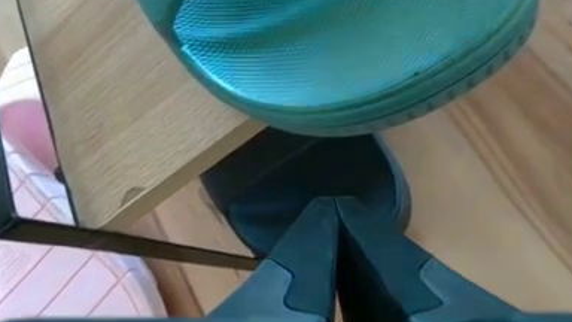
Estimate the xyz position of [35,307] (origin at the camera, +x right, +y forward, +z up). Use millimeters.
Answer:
(-154, 303, -90)

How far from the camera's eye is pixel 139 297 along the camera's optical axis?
291 millimetres

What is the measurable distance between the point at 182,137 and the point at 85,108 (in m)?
0.050

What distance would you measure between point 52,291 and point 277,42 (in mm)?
243

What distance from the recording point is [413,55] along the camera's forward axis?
11.3cm

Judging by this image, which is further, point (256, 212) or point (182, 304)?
point (182, 304)

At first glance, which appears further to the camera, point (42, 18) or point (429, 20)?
point (42, 18)

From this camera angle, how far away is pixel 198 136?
6.39 inches

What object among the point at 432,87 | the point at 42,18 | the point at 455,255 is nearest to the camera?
the point at 432,87

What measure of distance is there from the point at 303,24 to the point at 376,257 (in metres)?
0.081

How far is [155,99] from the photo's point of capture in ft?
0.572

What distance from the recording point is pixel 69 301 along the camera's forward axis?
11.72 inches

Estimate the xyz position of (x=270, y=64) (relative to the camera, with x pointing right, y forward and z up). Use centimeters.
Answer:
(-0.4, 13.5, 2.7)

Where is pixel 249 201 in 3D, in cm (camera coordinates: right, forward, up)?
(-2.0, 27.1, -2.2)

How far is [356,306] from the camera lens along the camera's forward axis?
0.278 ft

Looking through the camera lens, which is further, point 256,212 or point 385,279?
point 256,212

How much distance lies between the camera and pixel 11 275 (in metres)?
0.307

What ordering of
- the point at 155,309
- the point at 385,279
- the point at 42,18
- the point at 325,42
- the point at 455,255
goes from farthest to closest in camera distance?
the point at 155,309 > the point at 455,255 > the point at 42,18 > the point at 325,42 > the point at 385,279

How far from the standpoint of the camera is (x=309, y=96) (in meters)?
0.123

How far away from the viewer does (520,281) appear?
24.0 cm

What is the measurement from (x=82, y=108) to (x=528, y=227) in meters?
0.216

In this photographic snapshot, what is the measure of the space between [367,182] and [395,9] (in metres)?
0.140
